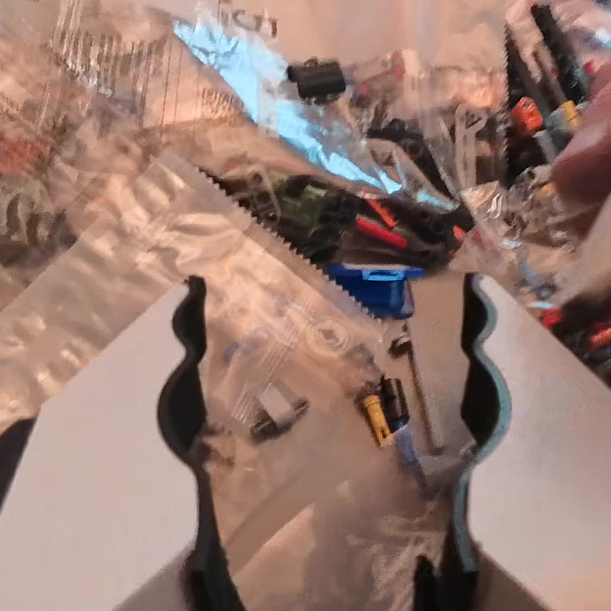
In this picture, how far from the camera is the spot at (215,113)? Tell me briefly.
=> 9 inches or so.
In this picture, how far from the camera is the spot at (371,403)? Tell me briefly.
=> 8 inches or so.
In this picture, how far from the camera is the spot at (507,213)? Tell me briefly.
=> 10 inches or so.
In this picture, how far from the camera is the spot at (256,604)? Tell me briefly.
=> 7 inches or so.
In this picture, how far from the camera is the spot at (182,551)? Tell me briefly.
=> 3 inches or so.
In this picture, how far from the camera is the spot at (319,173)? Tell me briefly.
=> 10 inches or so.
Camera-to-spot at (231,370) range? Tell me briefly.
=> The depth is 8 inches.
